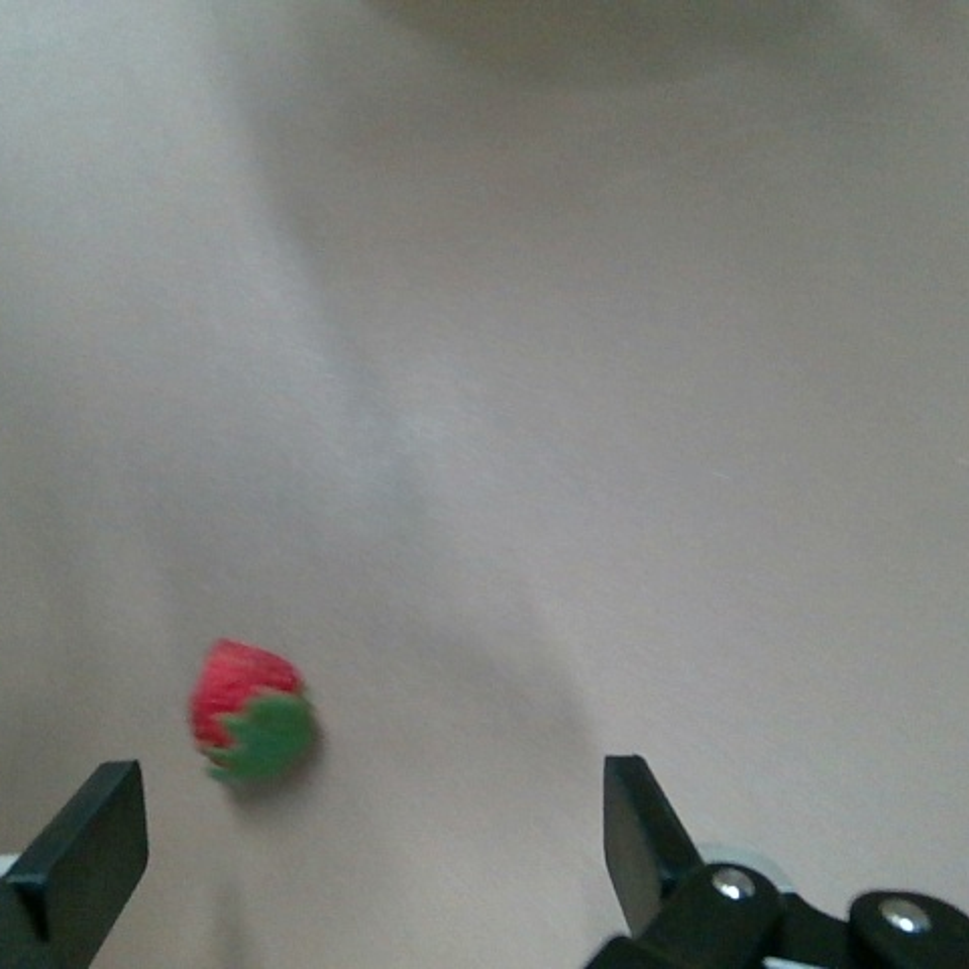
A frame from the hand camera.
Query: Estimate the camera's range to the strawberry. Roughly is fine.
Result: 8 in
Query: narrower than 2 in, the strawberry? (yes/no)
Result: Yes
